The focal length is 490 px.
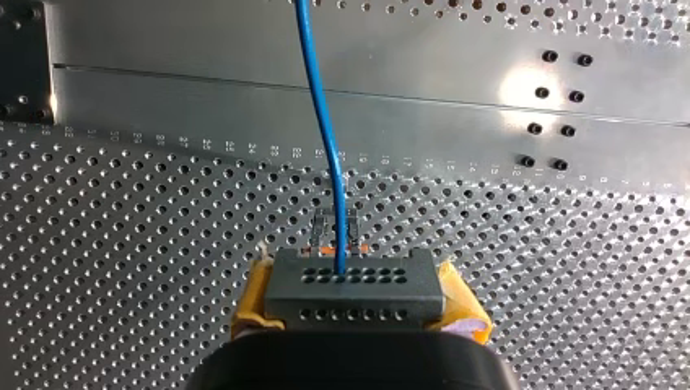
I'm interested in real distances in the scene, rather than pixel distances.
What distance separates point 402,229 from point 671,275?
26.7cm

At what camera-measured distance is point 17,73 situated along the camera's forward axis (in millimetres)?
409

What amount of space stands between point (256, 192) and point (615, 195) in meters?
0.330

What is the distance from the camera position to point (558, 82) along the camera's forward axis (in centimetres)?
42.1

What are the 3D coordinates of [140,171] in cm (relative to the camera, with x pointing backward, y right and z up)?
(-44.0, -18.4, 3.3)

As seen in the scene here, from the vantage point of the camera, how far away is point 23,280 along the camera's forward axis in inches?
18.52

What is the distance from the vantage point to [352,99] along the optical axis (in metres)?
0.423

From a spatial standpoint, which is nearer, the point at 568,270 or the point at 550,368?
the point at 568,270

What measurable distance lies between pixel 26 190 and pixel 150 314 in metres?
0.159

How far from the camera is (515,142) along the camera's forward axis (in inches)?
17.18

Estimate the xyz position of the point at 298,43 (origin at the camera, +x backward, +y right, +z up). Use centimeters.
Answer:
(-40.8, -4.0, 13.8)

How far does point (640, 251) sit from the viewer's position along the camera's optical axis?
47.0 cm

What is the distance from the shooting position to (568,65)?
0.416 metres

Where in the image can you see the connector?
[353, 285]

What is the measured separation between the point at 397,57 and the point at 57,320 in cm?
41.1

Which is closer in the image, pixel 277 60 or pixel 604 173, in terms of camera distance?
pixel 277 60

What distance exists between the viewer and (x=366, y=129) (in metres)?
0.431

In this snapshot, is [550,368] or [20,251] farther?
[550,368]
